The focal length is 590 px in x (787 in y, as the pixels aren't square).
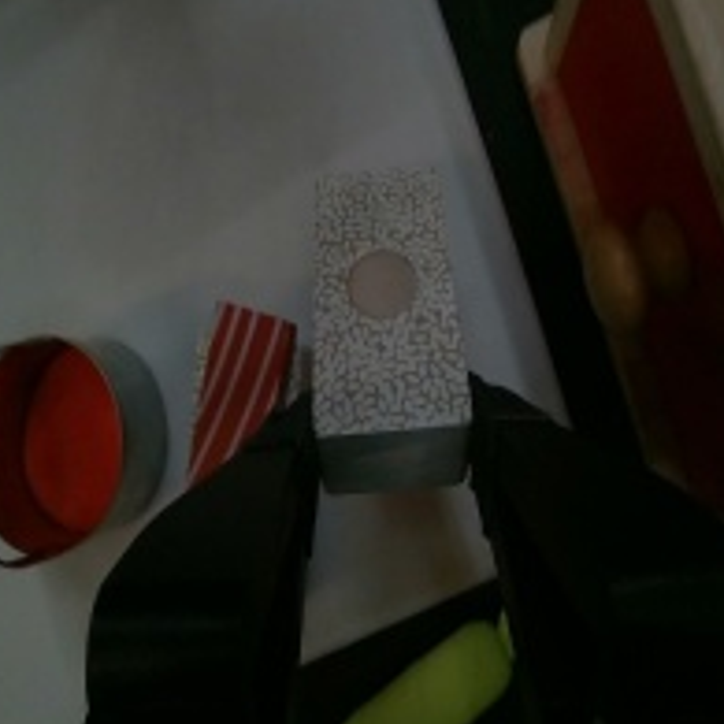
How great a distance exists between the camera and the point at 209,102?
0.235 meters

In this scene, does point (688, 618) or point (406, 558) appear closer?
point (688, 618)

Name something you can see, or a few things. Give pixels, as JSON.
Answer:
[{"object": "speckled rice block", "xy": [391, 310]}]

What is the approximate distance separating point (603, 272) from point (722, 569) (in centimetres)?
9.0

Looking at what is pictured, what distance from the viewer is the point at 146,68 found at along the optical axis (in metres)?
0.240

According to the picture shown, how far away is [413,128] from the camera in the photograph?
8.77 inches

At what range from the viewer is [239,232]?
0.230 m

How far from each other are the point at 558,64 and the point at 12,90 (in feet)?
0.736

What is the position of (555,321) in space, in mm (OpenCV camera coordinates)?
(70, -11, 212)

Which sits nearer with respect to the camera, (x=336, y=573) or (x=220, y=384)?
(x=220, y=384)

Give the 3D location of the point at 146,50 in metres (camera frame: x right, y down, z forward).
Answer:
(-0.090, -0.098, 0.240)

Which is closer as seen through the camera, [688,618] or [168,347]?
[688,618]

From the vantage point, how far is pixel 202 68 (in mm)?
236

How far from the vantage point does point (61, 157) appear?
24.2cm

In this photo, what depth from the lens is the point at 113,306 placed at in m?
0.235

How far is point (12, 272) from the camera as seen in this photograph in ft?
0.796

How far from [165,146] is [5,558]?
13.0 centimetres

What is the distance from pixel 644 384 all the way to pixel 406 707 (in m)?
0.116
